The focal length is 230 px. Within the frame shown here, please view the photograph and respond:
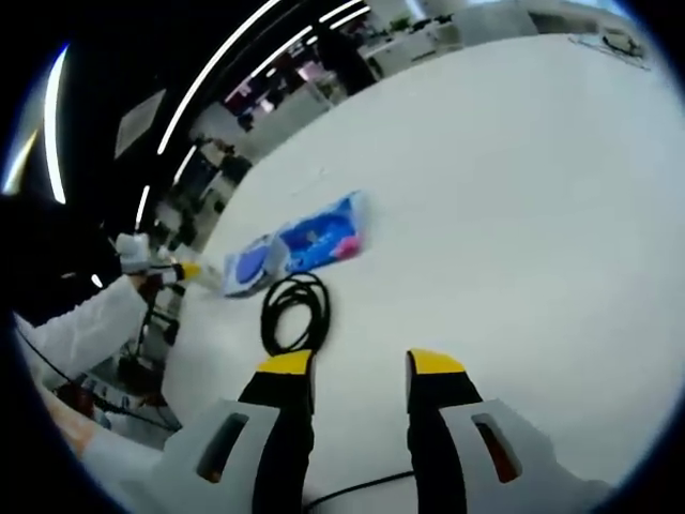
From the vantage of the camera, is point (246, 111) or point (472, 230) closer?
point (472, 230)

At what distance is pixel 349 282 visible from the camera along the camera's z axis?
250mm

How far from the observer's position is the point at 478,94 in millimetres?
309

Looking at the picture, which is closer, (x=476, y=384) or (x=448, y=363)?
(x=448, y=363)

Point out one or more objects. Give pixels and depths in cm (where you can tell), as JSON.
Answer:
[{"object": "cable", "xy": [297, 310]}, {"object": "package", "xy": [300, 244], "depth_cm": 32.8}]

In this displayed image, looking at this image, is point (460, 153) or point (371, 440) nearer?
point (371, 440)

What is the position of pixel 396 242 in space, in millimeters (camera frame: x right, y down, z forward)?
(45, -8, 242)

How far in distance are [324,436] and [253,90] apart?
405.6cm

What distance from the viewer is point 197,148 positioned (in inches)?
145.14

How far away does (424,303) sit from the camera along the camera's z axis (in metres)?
0.186

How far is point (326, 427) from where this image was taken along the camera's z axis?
0.534 feet

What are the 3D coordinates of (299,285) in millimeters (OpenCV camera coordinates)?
(-70, 44, 275)

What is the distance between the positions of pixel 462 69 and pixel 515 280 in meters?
0.608

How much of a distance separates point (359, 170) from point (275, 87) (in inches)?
147.64

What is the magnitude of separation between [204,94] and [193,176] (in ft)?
6.078

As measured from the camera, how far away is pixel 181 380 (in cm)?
38.4

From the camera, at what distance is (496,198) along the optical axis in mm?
194

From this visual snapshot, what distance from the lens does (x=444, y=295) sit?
0.179 metres
